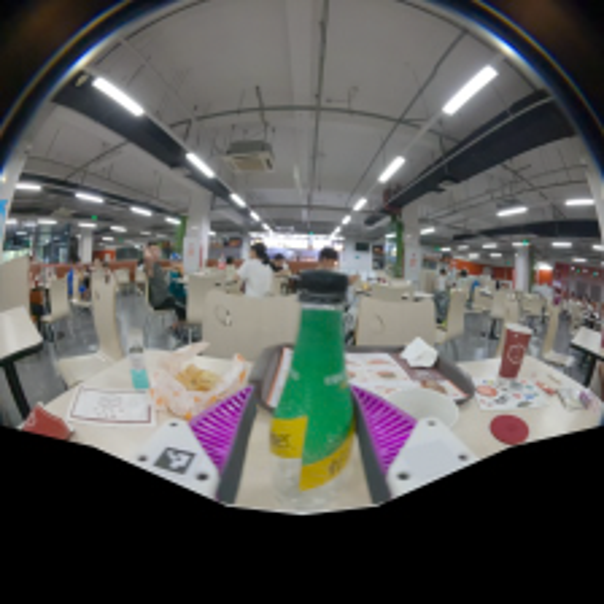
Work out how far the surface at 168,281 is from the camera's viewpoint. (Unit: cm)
256.8 cm from the camera.
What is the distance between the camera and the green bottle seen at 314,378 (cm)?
The camera is 13.3 cm from the green bottle seen at 314,378.
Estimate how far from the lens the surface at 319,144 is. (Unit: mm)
Maybe 3957 mm.
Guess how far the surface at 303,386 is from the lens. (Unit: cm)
That's 13.5 cm.
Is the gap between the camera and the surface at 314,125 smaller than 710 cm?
yep
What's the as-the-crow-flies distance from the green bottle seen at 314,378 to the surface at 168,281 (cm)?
Around 296.7 cm, point to point.
